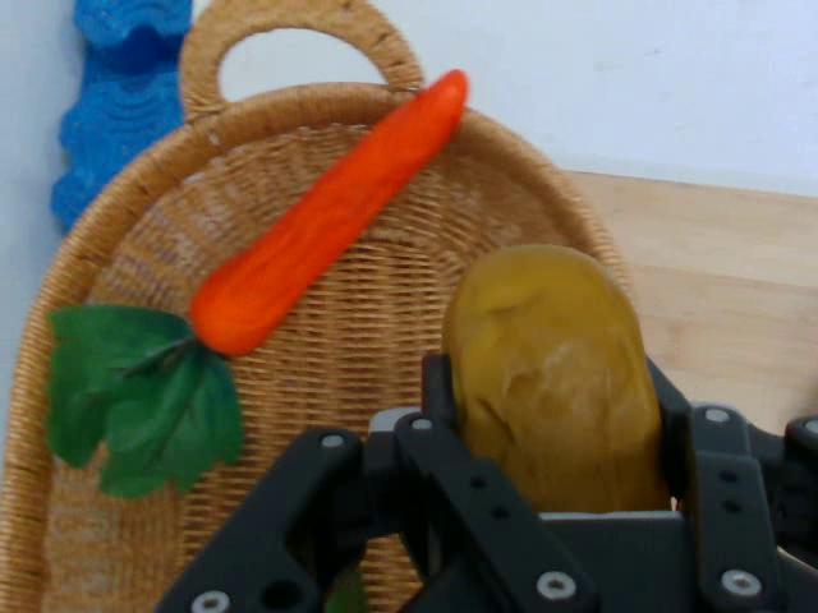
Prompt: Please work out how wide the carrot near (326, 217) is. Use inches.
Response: 1.2 in

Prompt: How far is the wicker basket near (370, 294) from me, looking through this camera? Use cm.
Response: 38.2 cm

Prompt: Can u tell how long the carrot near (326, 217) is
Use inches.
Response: 6.6 in

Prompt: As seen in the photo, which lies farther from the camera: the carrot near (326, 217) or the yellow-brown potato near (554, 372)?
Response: the carrot

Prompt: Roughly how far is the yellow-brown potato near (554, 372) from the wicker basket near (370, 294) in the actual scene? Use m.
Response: 0.232 m

